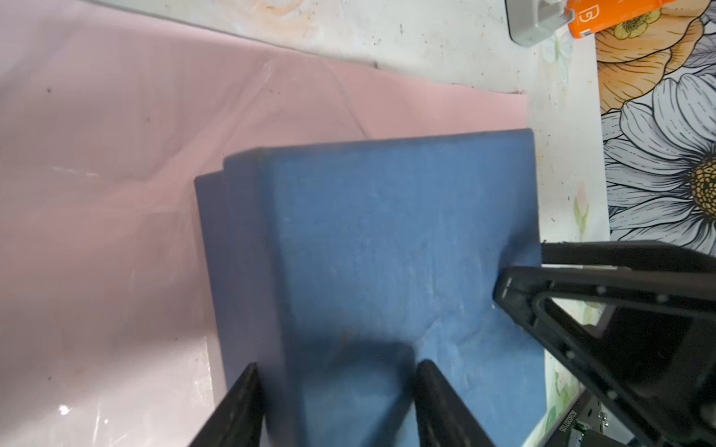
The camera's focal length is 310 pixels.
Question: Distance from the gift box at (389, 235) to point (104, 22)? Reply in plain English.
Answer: My estimate is 134 mm.

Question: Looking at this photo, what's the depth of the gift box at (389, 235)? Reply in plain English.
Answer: I'd say 89 mm.

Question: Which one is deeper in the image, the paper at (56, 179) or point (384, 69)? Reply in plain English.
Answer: It would be point (384, 69).

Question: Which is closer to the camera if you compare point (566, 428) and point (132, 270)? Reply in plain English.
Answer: point (132, 270)

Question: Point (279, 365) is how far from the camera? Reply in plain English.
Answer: Roughly 75 mm.

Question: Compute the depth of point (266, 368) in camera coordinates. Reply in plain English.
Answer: I'd say 82 mm.

